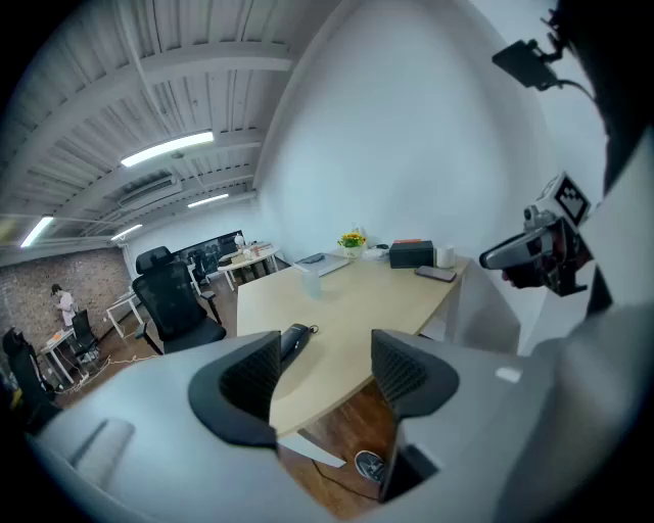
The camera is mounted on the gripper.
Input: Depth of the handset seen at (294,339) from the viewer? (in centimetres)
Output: About 35 centimeters.
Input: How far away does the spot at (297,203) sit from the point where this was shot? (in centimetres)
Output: About 208 centimeters.
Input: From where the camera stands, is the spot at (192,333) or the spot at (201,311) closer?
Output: The spot at (192,333).
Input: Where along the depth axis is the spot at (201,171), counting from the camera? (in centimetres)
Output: About 284 centimeters.
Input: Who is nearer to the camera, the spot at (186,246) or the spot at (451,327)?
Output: The spot at (451,327).
